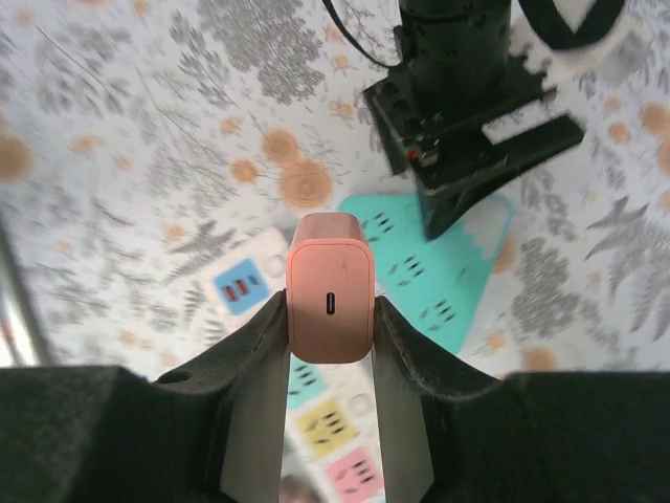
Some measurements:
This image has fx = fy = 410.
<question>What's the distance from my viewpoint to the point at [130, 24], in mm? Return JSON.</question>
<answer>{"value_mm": 383}</answer>
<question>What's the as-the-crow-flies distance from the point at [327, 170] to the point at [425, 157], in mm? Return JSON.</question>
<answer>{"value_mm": 141}</answer>
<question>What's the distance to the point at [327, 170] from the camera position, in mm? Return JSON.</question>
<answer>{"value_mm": 368}</answer>
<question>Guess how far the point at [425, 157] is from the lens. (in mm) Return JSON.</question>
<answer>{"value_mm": 242}</answer>
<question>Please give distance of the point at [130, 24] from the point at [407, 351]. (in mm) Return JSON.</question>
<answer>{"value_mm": 429}</answer>
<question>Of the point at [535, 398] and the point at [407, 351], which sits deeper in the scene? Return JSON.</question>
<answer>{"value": "point at [407, 351]"}</answer>
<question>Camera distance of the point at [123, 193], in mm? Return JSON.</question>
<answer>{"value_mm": 363}</answer>
